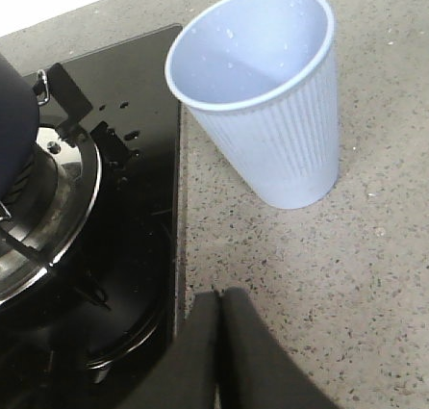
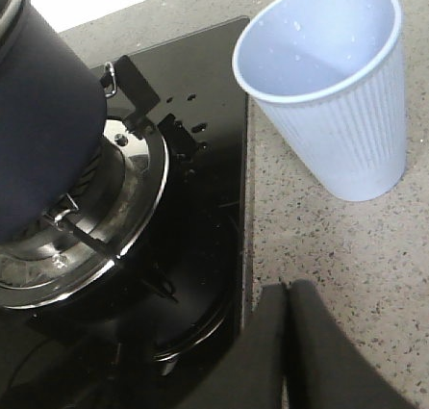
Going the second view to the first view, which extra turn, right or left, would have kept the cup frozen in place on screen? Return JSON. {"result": "left"}
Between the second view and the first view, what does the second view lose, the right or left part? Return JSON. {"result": "right"}
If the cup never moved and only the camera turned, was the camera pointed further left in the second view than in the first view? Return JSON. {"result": "yes"}
